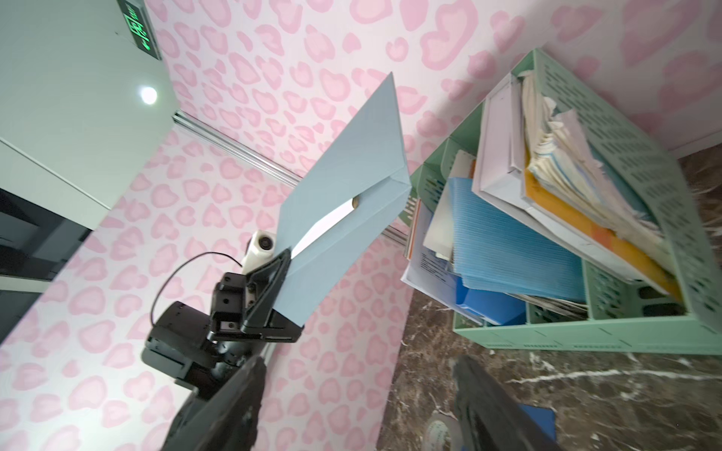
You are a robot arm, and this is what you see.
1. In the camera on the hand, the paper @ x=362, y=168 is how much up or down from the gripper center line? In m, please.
0.036 m up in the wrist view.
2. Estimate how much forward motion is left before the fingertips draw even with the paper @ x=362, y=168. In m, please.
That'd be 0.140 m.
